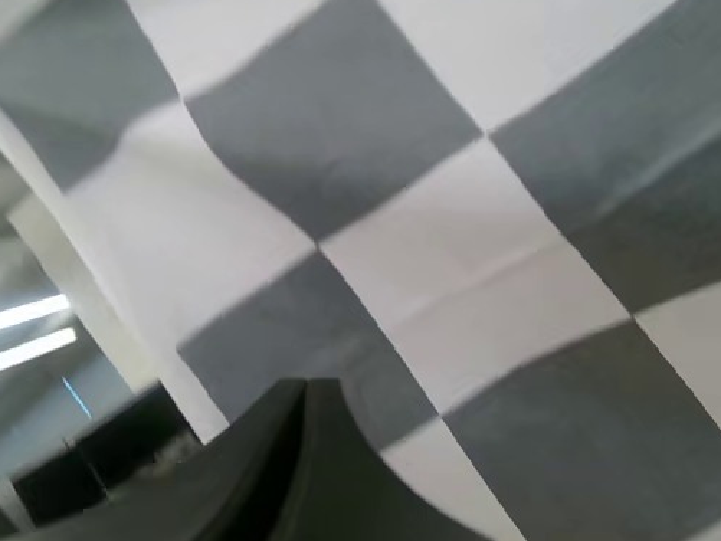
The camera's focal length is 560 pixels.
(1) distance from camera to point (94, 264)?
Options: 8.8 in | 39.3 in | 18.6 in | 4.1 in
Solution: 18.6 in
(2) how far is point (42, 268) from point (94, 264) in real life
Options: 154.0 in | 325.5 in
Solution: 154.0 in
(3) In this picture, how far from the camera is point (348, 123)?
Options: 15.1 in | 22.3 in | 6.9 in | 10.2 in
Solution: 15.1 in
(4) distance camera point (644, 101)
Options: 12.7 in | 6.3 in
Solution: 12.7 in
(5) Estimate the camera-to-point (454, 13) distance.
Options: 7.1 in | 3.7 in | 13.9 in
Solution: 13.9 in
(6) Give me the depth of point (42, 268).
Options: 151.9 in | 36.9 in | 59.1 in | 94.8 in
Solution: 151.9 in
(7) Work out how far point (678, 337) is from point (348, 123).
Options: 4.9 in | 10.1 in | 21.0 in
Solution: 10.1 in
